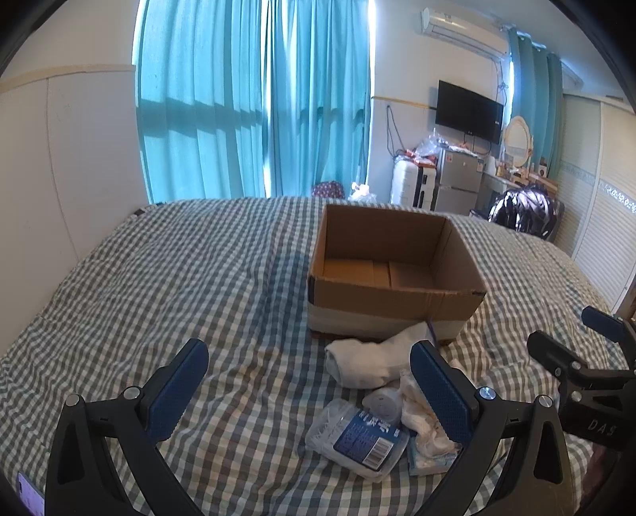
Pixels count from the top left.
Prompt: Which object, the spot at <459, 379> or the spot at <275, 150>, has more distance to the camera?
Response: spot at <275, 150>

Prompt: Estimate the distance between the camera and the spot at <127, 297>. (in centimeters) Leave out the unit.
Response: 34.7

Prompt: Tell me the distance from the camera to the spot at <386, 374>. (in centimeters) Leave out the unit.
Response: 23.3

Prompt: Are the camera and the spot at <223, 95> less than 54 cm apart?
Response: no

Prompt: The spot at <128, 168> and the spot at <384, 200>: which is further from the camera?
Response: spot at <384, 200>

